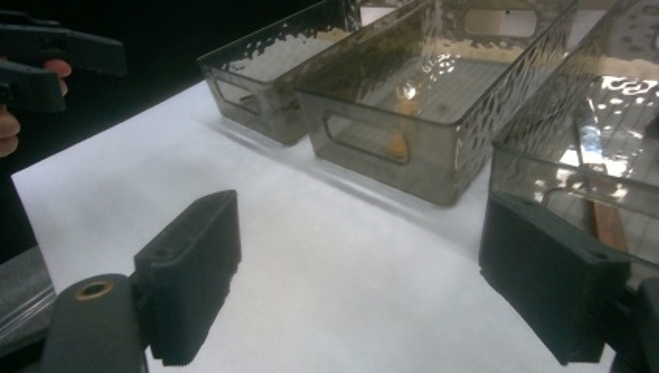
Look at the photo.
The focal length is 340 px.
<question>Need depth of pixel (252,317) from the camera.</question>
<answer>22.4 cm</answer>
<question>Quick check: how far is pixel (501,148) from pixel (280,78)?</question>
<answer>21.3 cm</answer>
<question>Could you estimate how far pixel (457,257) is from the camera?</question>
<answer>22.8 cm</answer>
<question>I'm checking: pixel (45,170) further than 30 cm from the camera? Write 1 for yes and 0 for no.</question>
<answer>1</answer>
